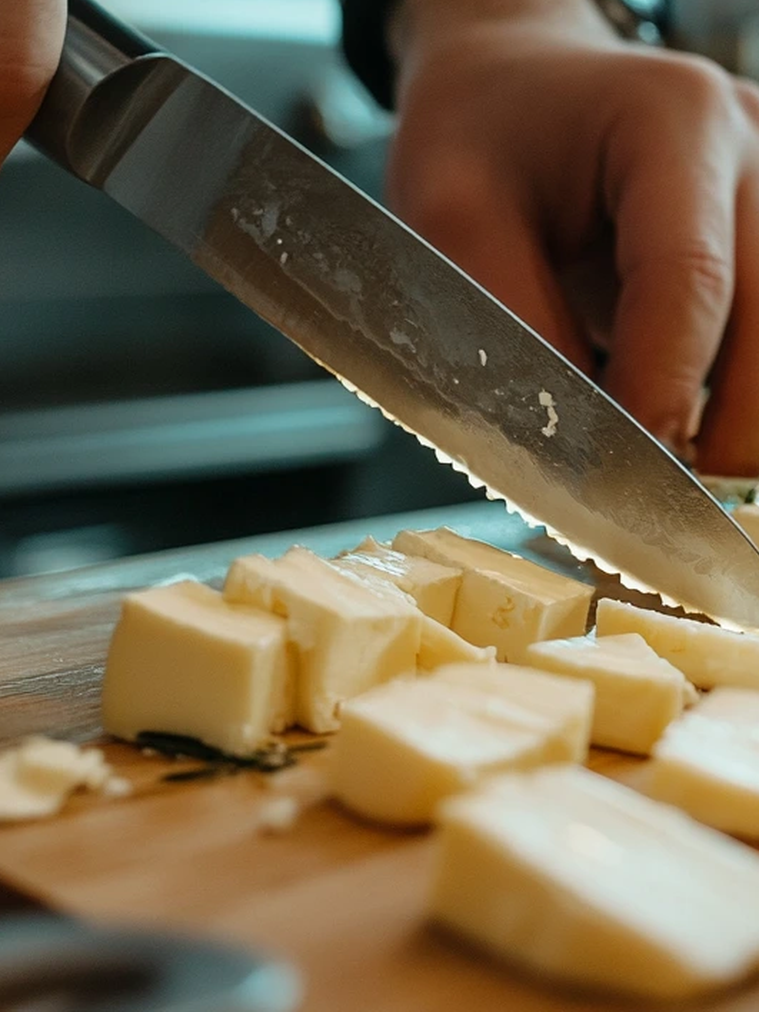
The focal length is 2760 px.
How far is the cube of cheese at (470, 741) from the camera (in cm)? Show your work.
Endpoints: (328, 790), (591, 684)
Real span ≈ 5.4 cm
Span in the image = √((591 - 328)² + (790 - 684)²) = 284 px
Distance = focal length · real span / span in the image = 2760 · 5.4 / 284 = 52.5 cm
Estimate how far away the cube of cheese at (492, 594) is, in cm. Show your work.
Endpoints: (391, 546), (586, 628)
Real span ≈ 4.8 cm
Span in the image = √((586 - 391)² + (628 - 546)²) = 212 px
Distance = focal length · real span / span in the image = 2760 · 4.8 / 212 = 62.5 cm
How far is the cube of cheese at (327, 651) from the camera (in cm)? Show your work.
Endpoints: (238, 558), (336, 729)
Real span ≈ 4.1 cm
Span in the image = √((336 - 238)² + (729 - 558)²) = 197 px
Distance = focal length · real span / span in the image = 2760 · 4.1 / 197 = 57.4 cm
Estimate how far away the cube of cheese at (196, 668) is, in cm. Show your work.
Endpoints: (104, 674), (291, 674)
Real span ≈ 3.8 cm
Span in the image = 291 - 104 = 187 px
Distance = focal length · real span / span in the image = 2760 · 3.8 / 187 = 56.1 cm
